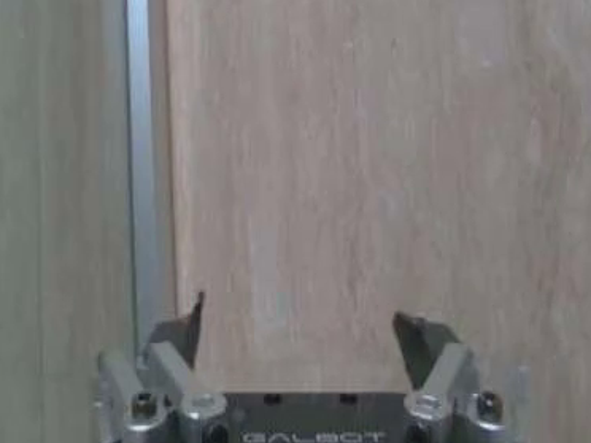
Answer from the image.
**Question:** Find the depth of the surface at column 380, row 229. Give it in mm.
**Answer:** 511 mm.

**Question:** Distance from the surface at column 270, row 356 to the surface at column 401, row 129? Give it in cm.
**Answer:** 21.2 cm.

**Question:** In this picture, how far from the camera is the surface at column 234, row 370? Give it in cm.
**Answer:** 52.6 cm.

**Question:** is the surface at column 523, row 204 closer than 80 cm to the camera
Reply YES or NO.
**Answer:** YES.

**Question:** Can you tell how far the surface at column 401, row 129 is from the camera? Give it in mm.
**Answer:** 511 mm.

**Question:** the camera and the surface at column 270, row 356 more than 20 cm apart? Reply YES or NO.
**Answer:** YES.

